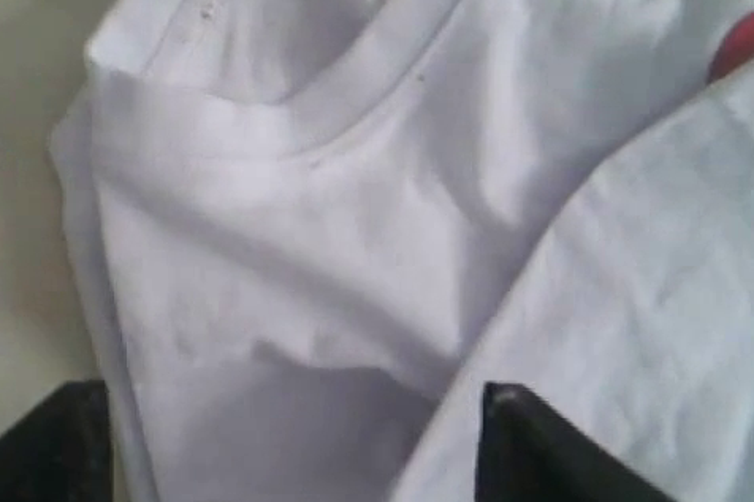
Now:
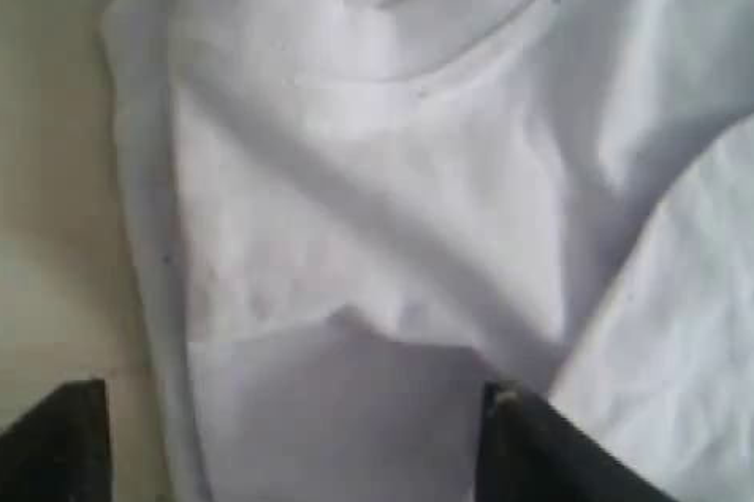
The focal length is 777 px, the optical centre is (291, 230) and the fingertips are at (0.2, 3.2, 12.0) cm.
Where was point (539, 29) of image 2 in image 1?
[412, 101]
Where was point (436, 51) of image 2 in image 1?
[325, 130]
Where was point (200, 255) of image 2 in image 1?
[127, 311]
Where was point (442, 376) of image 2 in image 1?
[361, 396]
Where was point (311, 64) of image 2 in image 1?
[203, 154]
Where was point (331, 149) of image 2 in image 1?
[229, 216]
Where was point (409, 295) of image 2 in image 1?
[319, 328]
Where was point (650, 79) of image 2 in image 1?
[519, 129]
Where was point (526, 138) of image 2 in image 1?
[418, 189]
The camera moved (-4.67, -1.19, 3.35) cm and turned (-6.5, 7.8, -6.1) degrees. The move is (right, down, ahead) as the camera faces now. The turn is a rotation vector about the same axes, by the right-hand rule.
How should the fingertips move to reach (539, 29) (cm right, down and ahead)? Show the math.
Same point in image 1: (412, 101)
Lens distortion: small
Without the rotation = (412, 101) rotated by (6.5, -7.8, 6.1) degrees = (325, 19)
Parallax in x = 325 − 539 = -214 px
Pixels from centre = 325 − 291 = 34 px
Depth = (focal length × move right − pixels from centre × move ahead) / parallax = (777 × (-4.67) − 34 × 3.35) / (-214) = (-3628.59 − 113.9) / (-214) = -3742.49 / (-214) = 17.5 cm
Right of the camera = (x − centre x) × depth / focal length = (539 − 291) × 17.5 / 777 = 5.6 cm
Down from the camera = (y − centre y) × depth / focal length = (29 − 230) × 17.5 / 777 = -4.5 cm
Offset = (right, down, depth) − fingertips = (5.6, -4.5, 17.5) − (0.2, 3.2, 12.0) = (5.4, -7.7, 5.5) cm
If I closed now, would that point be between the fingertips? no
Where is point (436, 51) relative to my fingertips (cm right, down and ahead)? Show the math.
Same point in image 1: (325, 130)
Lens distortion: small
Without the rotation = (325, 130) rotated by (6.5, -7.8, 6.1) degrees = (234, 37)
Parallax in x = 234 − 436 = -202 px
Pixels from centre = 234 − 291 = -57 px
Depth = (focal length × move right − pixels from centre × move ahead) / parallax = (777 × (-4.67) − (-57) × 3.35) / (-202) = (-3628.59 − (-190.95)) / (-202) = -3437.64 / (-202) = 17.0 cm
Right of the camera = (x − centre x) × depth / focal length = (436 − 291) × 17.0 / 777 = 3.2 cm
Down from the camera = (y − centre y) × depth / focal length = (51 − 230) × 17.0 / 777 = -3.9 cm
Offset = (right, down, depth) − fingertips = (3.2, -3.9, 17.0) − (0.2, 3.2, 12.0) = (3.0, -7.1, 5.0) cm
If I closed now, would that point be between the fingertips? no
